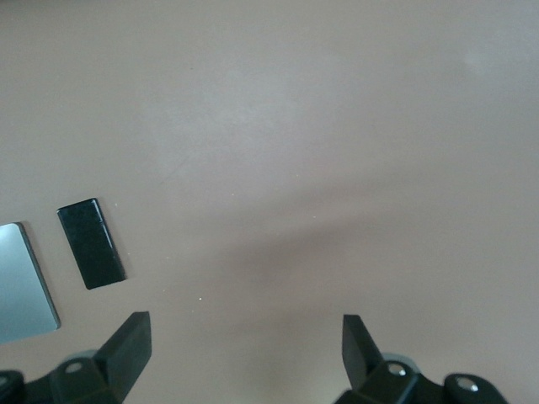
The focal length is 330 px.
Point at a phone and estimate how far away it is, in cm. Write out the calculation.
Location: (82, 220)
Endpoints: (75, 203), (107, 283)
Size in pixels = sqrt((107 - 75)^2 + (283 - 203)^2) = 86 px
Physical size ≈ 15.7 cm
Distance from the camera = focal length * physical size / size in pixels = 330 * 15.7 / 86 = 60.2 cm
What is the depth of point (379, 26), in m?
0.533
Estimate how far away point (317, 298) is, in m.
0.600
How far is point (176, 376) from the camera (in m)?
0.624
